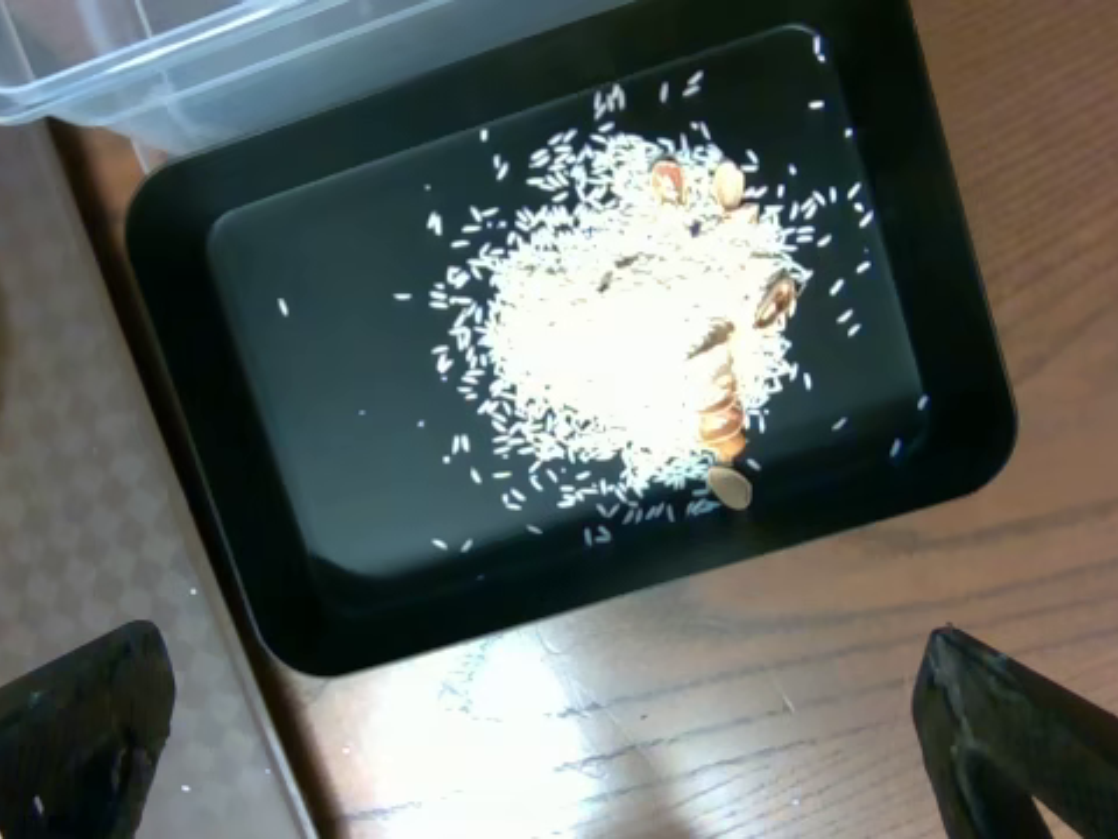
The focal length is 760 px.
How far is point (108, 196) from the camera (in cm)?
29.6
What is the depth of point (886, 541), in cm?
29.7
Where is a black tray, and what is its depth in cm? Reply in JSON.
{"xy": [273, 222], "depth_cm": 29.3}
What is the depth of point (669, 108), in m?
0.283
